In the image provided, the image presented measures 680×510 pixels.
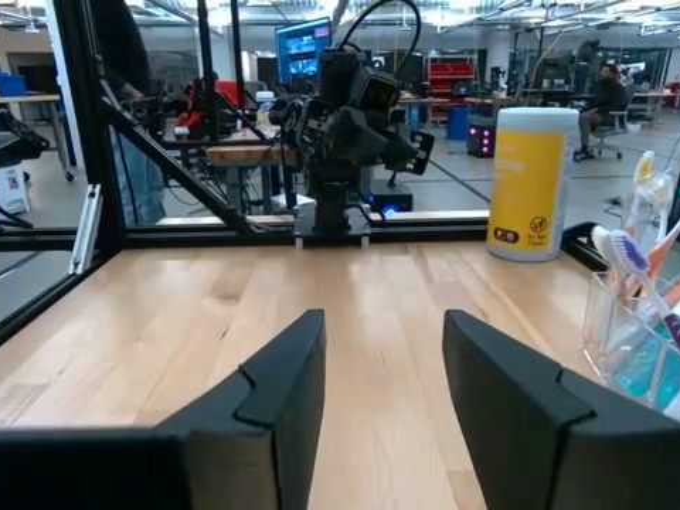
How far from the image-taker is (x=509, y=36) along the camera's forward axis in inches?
206.70

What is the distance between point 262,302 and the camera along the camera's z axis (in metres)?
0.561

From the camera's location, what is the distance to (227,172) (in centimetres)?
200.9

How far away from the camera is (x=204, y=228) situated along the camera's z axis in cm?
78.9

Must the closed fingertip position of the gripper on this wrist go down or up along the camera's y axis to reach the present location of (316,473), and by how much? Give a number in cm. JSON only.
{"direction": "down", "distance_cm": 13.0}

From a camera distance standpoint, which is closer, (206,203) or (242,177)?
(206,203)

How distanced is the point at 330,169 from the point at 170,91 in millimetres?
1745

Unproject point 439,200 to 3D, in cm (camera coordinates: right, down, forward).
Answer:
(91.5, -50.2, 420.1)

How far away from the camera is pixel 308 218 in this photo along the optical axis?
79.8cm

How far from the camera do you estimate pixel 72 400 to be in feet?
1.283

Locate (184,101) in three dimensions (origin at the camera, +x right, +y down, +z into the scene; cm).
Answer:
(-71.9, -71.4, 213.0)

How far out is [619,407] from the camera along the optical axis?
6.2cm

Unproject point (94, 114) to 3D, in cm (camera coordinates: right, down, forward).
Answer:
(-36.8, -21.1, 68.8)

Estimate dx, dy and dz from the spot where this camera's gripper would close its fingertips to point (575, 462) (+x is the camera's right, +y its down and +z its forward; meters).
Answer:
(0.018, 0.008, -0.052)

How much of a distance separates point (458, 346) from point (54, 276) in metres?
0.692

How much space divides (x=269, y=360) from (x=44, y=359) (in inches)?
18.68

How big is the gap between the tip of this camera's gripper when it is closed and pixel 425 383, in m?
0.316

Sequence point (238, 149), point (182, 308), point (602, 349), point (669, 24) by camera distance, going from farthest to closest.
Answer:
point (669, 24) → point (238, 149) → point (182, 308) → point (602, 349)

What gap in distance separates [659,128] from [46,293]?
601.6 cm

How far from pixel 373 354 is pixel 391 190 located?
2303mm

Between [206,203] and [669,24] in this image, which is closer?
[206,203]

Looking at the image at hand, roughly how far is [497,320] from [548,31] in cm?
573.2

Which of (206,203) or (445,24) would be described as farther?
(445,24)

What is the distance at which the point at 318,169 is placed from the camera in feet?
2.329

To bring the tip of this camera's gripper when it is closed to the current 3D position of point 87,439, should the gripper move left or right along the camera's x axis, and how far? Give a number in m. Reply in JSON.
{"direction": "left", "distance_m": 0.031}

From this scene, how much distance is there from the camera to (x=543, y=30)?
5.027 m

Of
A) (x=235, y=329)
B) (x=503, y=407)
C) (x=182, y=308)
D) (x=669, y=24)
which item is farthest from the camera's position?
(x=669, y=24)
